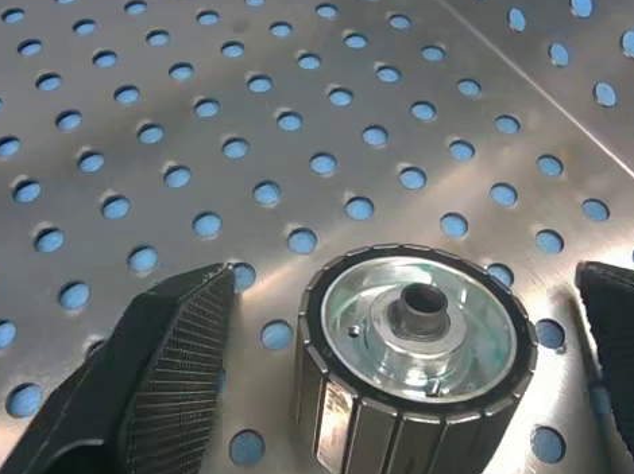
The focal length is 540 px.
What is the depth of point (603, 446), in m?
0.097
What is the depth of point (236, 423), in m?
0.098
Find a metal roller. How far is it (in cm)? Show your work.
Location: (416, 357)
Edges: (299, 319), (507, 423)
Size in pixels = sqrt((507 - 299)^2 + (423 - 319)^2) = 233 px
Physical size ≈ 3.6 cm
Depth = focal length * physical size / size in pixels = 540 * 3.6 / 233 = 8.3 cm
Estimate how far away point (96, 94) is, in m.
0.138
